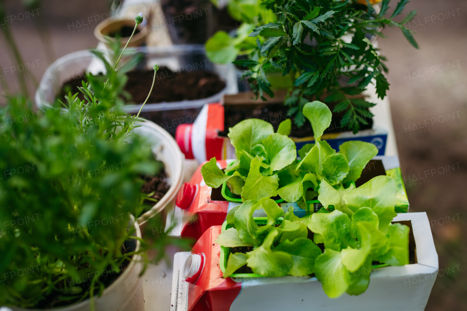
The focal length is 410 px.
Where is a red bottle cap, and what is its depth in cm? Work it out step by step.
Location: (184, 139)
Endpoints: (182, 124), (188, 158)
Apparent size = sqrt((188 - 182)^2 + (158 - 124)^2) = 35 px
Real size: about 3.5 cm
Distance from the camera = focal length * real size / apparent size = 410 * 3.5 / 35 = 41.0 cm
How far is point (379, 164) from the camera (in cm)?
33.5
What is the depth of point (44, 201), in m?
0.222
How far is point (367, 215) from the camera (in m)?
0.265
